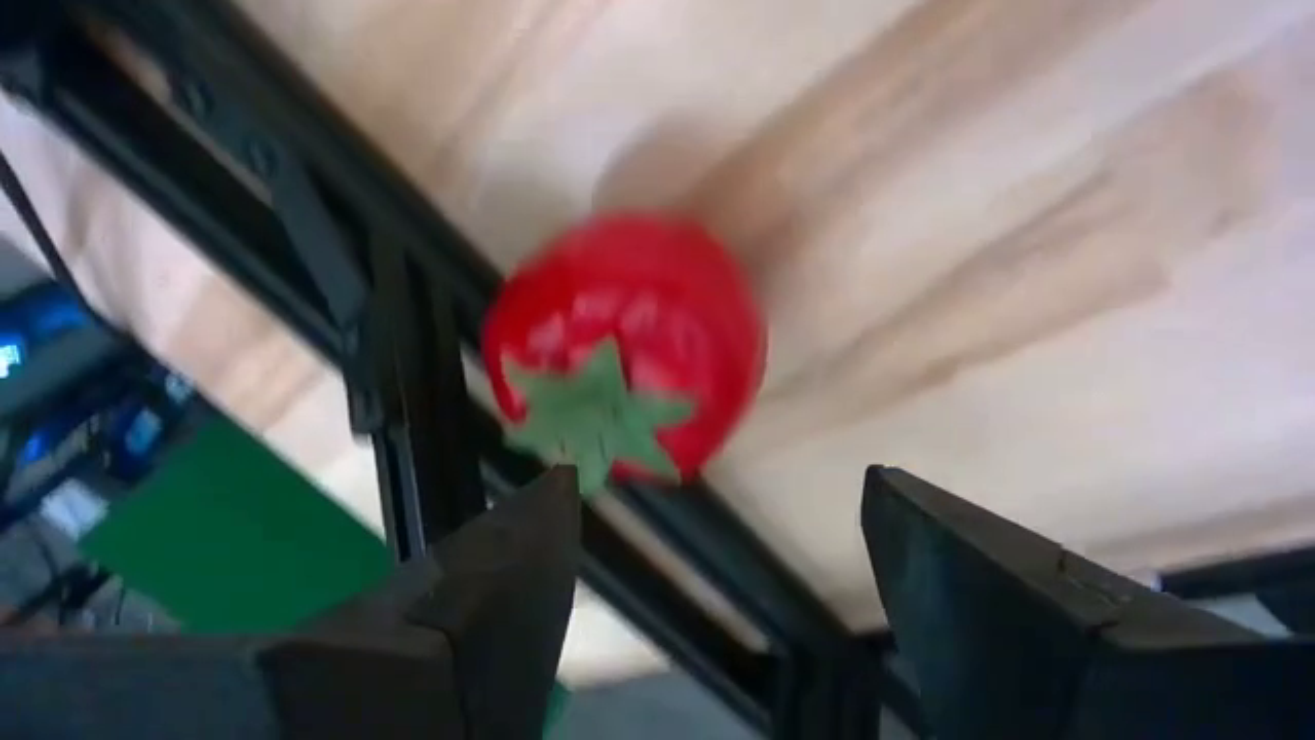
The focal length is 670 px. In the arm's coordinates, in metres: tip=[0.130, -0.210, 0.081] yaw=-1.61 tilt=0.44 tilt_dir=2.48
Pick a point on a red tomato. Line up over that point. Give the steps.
Red tomato: pixel (637, 284)
Going straight down, the gripper lands at: (794, 229)
Error right in the picture ≈ -0.028 m
Error up in the picture ≈ 0.008 m, after correcting for the viewing angle (in raw pixels, the point is below the landing spot)
Picture right, in the arm's axes = (cos(yaw), sin(yaw)) = (cos(-1.61), sin(-1.61)) = (-0.039, -0.999)
Picture up, in the arm's axes = (-sin(yaw), cos(yaw)) = (0.999, -0.039)
Move = error right * picture right + error up * picture up = -0.028 * (-0.039, -0.999) + 0.008 * (0.999, -0.039) = (0.009, 0.028) m
Target = tip + move = (0.130, -0.210) + (0.009, 0.028) = (0.139, -0.182) m
Length of the move = sqrt(0.009^2 + 0.028^2) = 0.029 m
Lined up already (within 0.02 m)? 0.029 >= 0.02, so no
